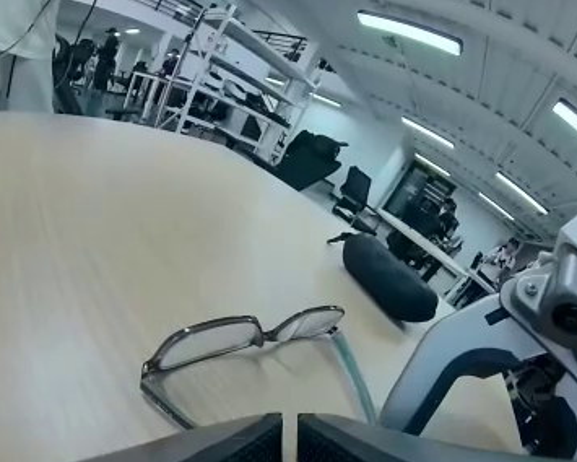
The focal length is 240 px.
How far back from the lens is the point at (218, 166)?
569 mm
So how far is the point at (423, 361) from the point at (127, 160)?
445 mm
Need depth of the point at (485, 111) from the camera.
3277 mm
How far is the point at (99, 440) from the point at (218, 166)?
562 mm
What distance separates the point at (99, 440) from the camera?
62 mm
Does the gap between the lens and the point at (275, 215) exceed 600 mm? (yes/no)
No
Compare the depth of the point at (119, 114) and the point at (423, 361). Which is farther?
The point at (119, 114)
